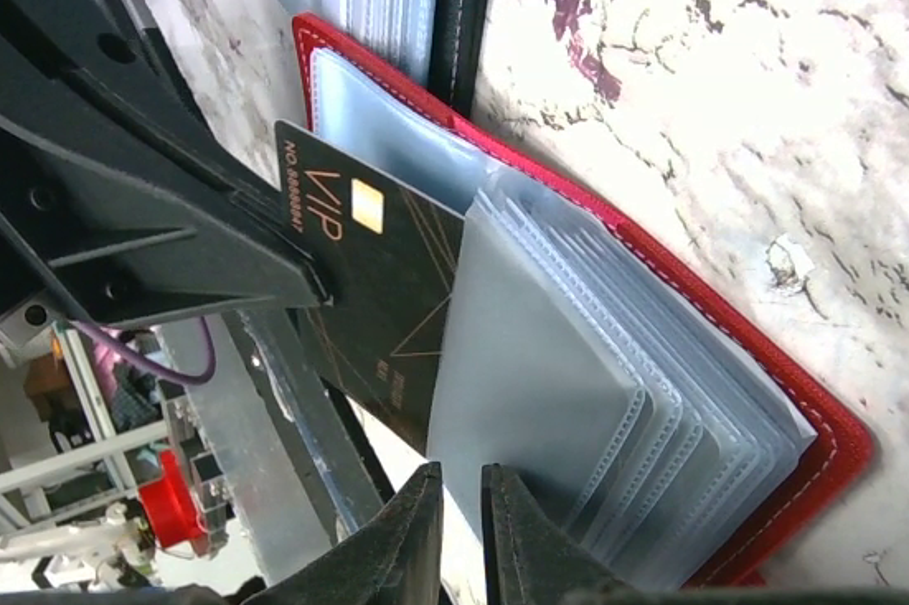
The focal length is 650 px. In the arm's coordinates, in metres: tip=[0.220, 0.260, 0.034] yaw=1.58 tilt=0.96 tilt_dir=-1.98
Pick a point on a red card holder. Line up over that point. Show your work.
Red card holder: pixel (838, 455)
Going straight down, the gripper lands at: (560, 436)
Error right in the picture ≈ 0.066 m
Error up in the picture ≈ 0.034 m (measured parallel to the ground, though from here the point appears below the landing spot)
Picture right, in the arm's axes = (cos(yaw), sin(yaw)) = (cos(1.58), sin(1.58)) = (-0.009, 1.000)
Picture up, in the arm's axes = (-sin(yaw), cos(yaw)) = (-1.000, -0.009)
Move = error right × picture right + error up × picture up = 0.066 × (-0.009, 1.000) + 0.034 × (-1.000, -0.009) = (-0.035, 0.066) m
Target = tip + move = (0.220, 0.260) + (-0.035, 0.066) = (0.185, 0.326) m
Distance to move = √((-0.035)² + 0.066²) = 0.075 m
Lined up already (within 0.02 m)? 0.075 ≥ 0.02, so no
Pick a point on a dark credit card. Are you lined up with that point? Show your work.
Dark credit card: pixel (386, 244)
Going straight down, the gripper lands at: (560, 436)
Error right in the picture ≈ -0.033 m
Error up in the picture ≈ 0.047 m
Picture right, in the arm's axes = (cos(yaw), sin(yaw)) = (cos(1.58), sin(1.58)) = (-0.009, 1.000)
Picture up, in the arm's axes = (-sin(yaw), cos(yaw)) = (-1.000, -0.009)
Move = error right × picture right + error up × picture up = -0.033 × (-0.009, 1.000) + 0.047 × (-1.000, -0.009) = (-0.047, -0.033) m
Target = tip + move = (0.220, 0.260) + (-0.047, -0.033) = (0.173, 0.227) m
Distance to move = √((-0.047)² + (-0.033)²) = 0.057 m
Lined up (within 0.02 m)? 0.057 ≥ 0.02, so no
